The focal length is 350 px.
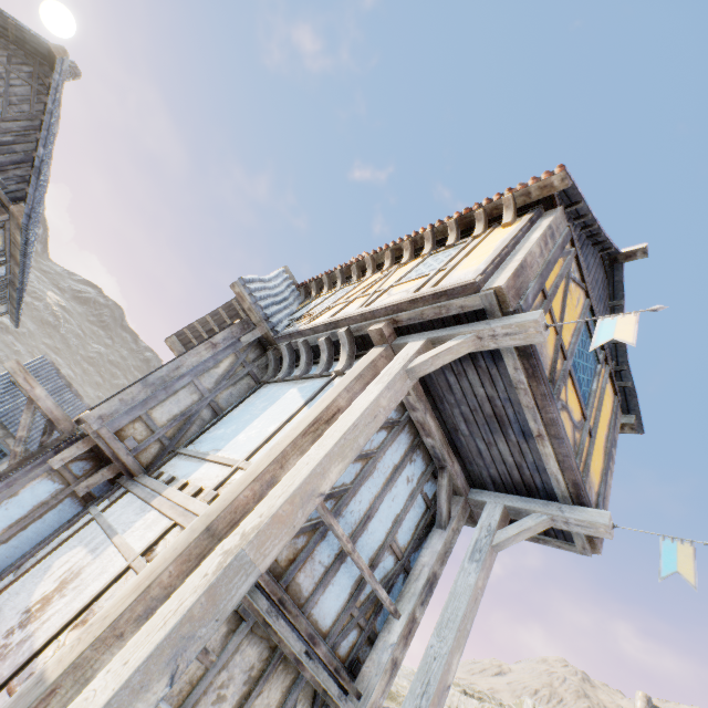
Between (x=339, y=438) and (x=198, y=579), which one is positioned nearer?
(x=198, y=579)

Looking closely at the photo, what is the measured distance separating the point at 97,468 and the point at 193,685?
3.58 meters

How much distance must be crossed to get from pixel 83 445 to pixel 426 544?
4974 millimetres

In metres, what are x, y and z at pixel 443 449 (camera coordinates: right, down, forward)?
(1.29, 1.38, 5.12)

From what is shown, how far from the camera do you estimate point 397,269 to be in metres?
6.89

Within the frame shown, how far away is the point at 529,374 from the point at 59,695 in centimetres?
449

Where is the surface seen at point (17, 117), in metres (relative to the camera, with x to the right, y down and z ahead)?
(-8.07, -5.66, 8.48)

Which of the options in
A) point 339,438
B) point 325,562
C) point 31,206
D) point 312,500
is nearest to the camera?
point 312,500

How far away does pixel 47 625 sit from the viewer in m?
2.98

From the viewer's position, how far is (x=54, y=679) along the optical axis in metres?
2.10

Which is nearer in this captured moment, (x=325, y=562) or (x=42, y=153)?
(x=325, y=562)

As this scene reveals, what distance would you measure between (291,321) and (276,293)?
3.37ft

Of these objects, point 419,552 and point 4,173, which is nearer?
point 419,552

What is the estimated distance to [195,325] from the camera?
9930 millimetres

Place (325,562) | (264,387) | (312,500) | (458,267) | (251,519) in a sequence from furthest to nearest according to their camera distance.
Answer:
1. (264,387)
2. (458,267)
3. (325,562)
4. (312,500)
5. (251,519)

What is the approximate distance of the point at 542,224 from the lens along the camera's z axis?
5.01 meters

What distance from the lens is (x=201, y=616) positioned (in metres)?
2.14

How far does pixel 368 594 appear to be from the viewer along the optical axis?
434cm

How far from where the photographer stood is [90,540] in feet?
13.3

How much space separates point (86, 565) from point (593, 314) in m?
7.60

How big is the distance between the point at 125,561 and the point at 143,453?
2210mm

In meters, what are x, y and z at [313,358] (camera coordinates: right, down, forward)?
(-0.70, 0.09, 6.13)

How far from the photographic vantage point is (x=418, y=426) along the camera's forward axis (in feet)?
16.8
